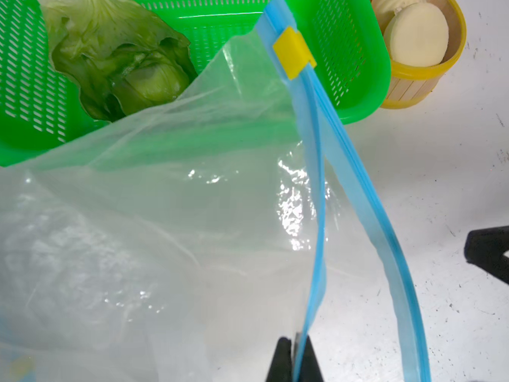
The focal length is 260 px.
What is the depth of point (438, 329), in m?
0.288
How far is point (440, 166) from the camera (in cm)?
34.6
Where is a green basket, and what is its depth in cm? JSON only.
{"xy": [14, 108], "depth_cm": 23.3}
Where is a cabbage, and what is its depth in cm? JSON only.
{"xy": [115, 49], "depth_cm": 22.3}
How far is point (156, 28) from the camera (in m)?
0.241
